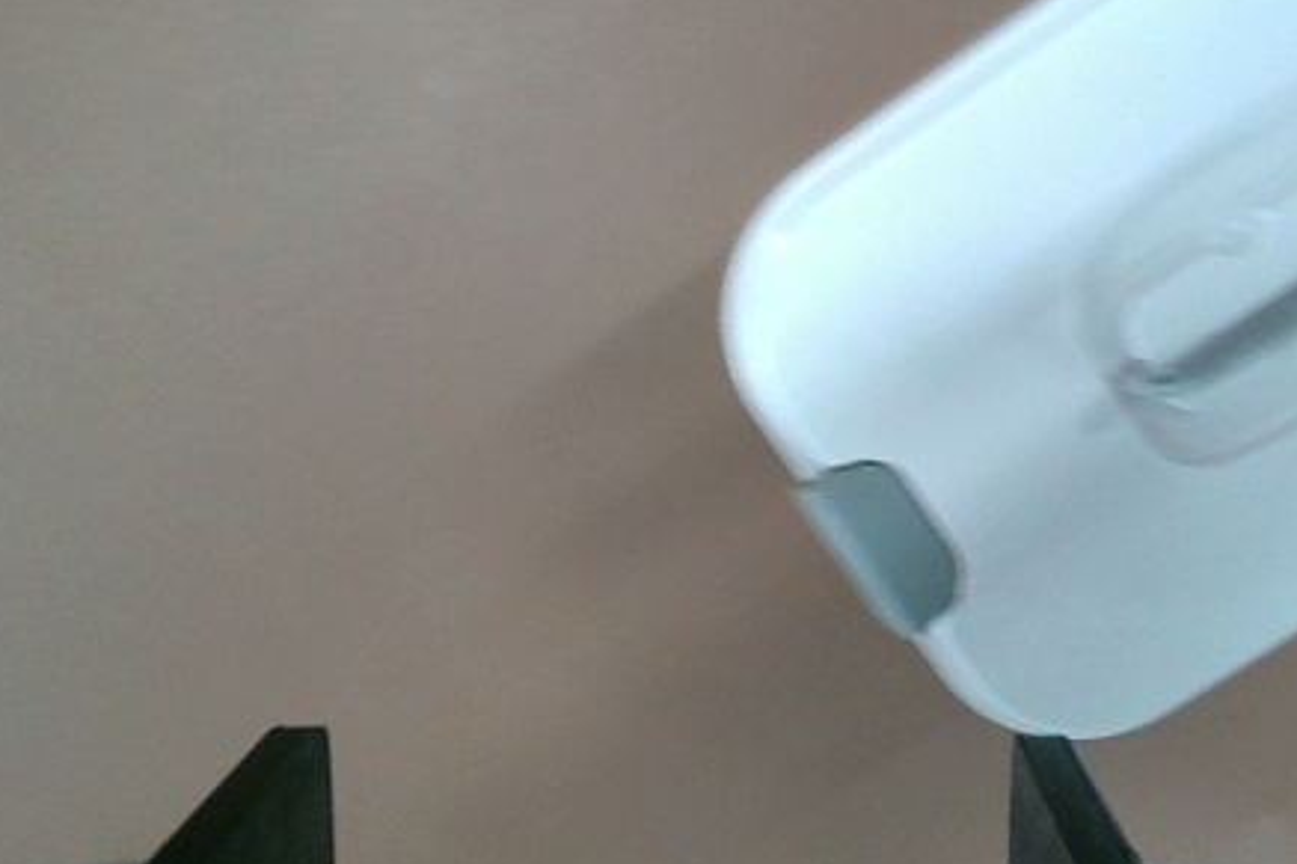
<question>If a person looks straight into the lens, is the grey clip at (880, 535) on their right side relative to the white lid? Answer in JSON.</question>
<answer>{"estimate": "yes"}</answer>
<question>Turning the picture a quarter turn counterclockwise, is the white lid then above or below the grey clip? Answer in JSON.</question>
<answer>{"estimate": "above"}</answer>
